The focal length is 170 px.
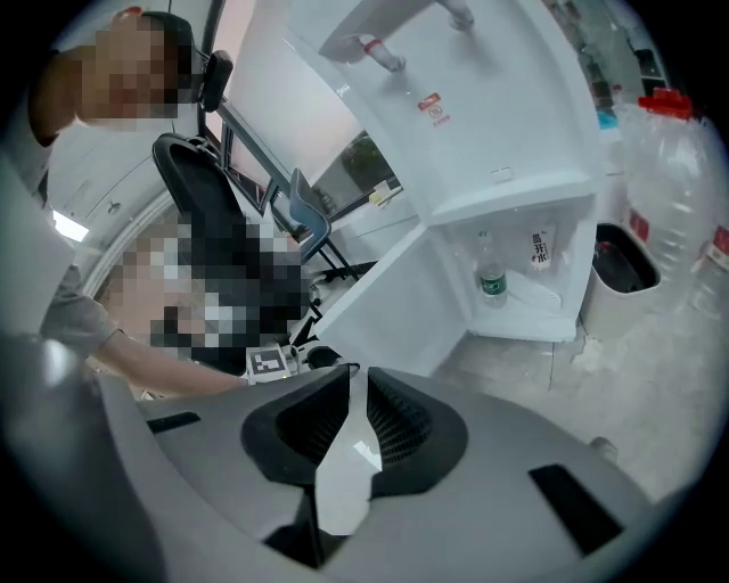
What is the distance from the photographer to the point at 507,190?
0.182 metres

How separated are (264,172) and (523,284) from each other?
2.250 meters

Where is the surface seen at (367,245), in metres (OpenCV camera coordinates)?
(0.027, -0.245, 1.009)

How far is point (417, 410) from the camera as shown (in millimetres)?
64

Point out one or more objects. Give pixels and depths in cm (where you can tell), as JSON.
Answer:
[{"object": "black bin", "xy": [620, 264]}, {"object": "green label", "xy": [491, 286], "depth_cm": 37.0}, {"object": "red cap", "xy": [666, 105]}]

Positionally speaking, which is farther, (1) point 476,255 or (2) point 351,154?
(2) point 351,154

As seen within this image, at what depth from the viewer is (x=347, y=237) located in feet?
3.453

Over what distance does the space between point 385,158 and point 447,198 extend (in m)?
0.123

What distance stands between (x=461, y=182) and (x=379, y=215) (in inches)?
23.56

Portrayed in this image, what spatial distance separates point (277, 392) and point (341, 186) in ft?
4.718

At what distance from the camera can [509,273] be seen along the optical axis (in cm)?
37.1

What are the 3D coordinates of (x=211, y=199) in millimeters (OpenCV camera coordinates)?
(-573, -328, 483)

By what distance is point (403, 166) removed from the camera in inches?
9.34

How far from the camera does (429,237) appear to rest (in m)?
0.324

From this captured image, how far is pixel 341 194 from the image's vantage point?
128.7cm

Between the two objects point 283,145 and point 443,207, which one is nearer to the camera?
point 443,207

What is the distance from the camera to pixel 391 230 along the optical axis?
827mm

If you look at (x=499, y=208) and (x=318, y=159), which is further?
(x=318, y=159)
